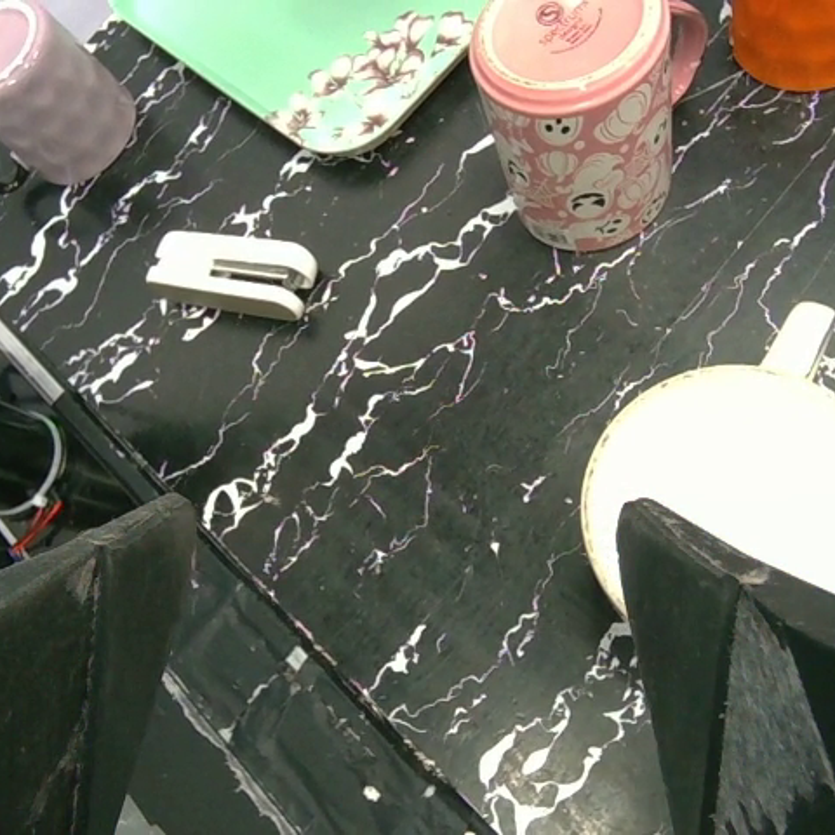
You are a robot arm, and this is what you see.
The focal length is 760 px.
The distance from the fingertips to the orange glazed mug at (811,44) is 36 centimetres.
Relative to my fingers, the green tray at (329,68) is on my left.
The separation between the fingertips and the small pink faceted mug at (580,70) measures 24 centimetres.
